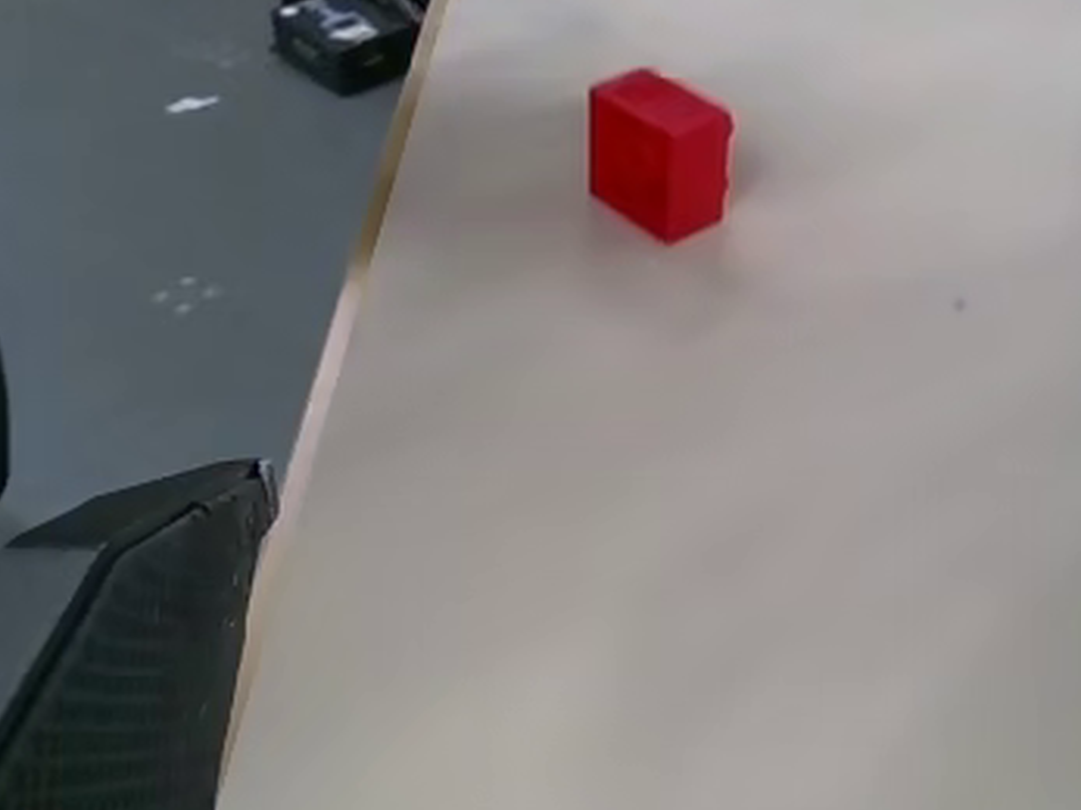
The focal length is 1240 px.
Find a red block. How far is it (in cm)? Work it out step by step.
Pixel: (655, 132)
Edge pixels: (651, 230), (664, 78)
Span in the image = √((664 - 651)² + (230 - 78)²) = 153 px
Actual span ≈ 3.7 cm
Distance = focal length × actual span / span in the image = 1240 × 3.7 / 153 = 30.0 cm
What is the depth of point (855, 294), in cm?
29.4
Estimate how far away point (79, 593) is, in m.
0.070
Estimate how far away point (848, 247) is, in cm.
31.0
